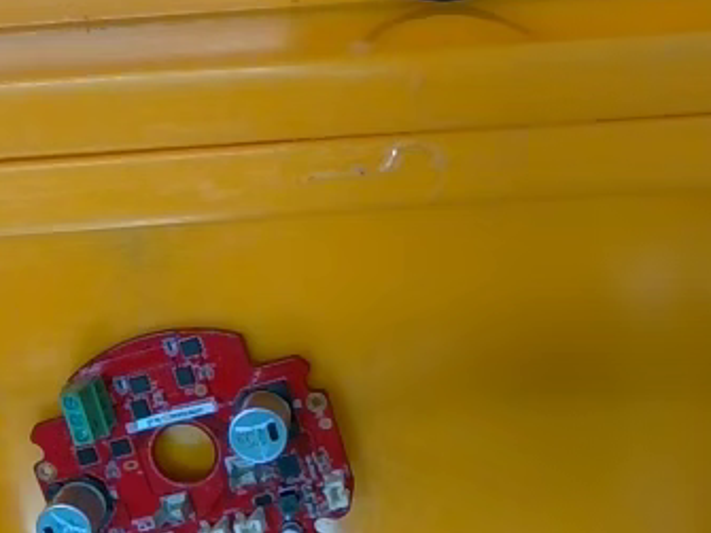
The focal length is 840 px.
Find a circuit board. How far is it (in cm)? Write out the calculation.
Pixel: (251, 531)
Edge pixels: (35, 472), (349, 472)
Size in the image = 349 - 35 = 314 px
Real size: about 9.4 cm
Depth = focal length * real size / size in the image = 840 * 9.4 / 314 = 25.1 cm
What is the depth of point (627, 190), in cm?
16.1
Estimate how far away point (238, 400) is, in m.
0.24
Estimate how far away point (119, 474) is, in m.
0.25
